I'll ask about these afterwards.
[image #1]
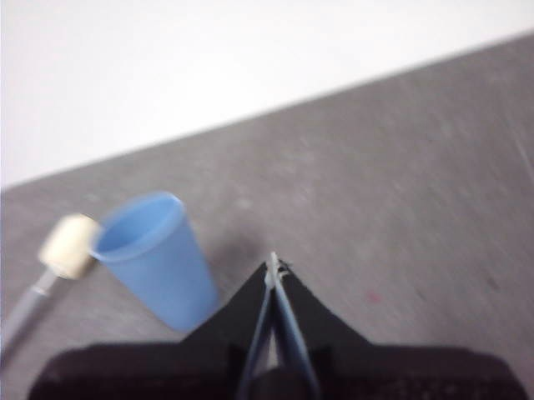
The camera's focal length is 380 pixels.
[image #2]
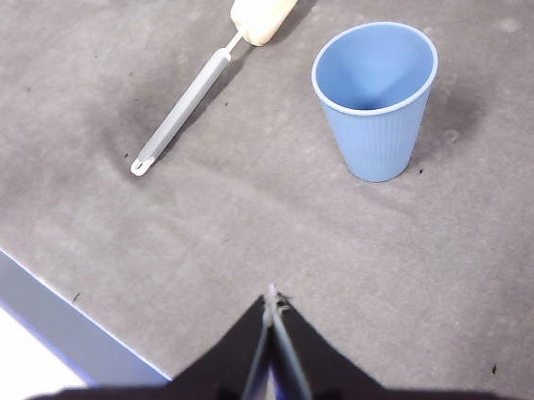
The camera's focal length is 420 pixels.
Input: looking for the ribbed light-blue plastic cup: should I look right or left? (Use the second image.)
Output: Right.
